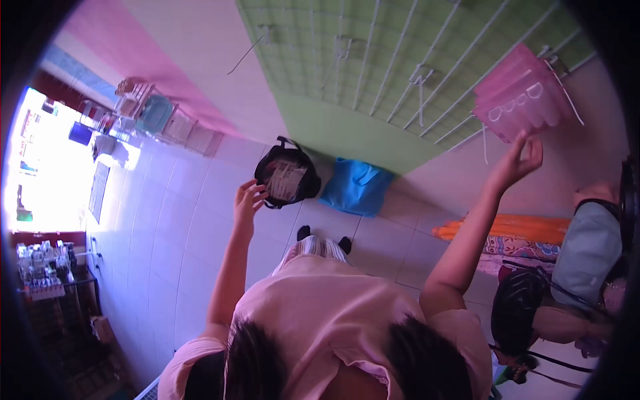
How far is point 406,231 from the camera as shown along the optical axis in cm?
131.8

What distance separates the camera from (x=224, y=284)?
1.200ft

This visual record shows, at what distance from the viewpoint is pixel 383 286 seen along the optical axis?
255mm

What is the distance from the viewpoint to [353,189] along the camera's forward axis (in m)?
1.18

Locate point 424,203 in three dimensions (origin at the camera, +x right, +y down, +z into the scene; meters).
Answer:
(0.672, -0.025, 1.219)

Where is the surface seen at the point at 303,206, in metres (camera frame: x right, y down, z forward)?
(-0.117, -0.002, 1.353)

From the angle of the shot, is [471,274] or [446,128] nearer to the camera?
[471,274]

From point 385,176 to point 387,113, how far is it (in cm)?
56.1

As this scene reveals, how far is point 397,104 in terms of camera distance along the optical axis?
0.49 metres

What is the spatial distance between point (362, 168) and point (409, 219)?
520 mm

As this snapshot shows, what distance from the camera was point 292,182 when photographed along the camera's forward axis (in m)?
1.23

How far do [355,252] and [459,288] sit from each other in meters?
1.00

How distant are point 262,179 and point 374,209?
73.9 cm

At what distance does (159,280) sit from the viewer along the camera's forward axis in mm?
1334

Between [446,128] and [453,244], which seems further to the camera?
[446,128]

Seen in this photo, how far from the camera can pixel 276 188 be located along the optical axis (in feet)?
4.06

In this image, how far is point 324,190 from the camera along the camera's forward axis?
133.9 cm

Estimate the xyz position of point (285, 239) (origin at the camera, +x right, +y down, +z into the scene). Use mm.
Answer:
(-235, 213, 1313)

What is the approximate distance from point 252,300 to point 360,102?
22.74 inches

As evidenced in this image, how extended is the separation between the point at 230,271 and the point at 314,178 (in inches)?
37.40
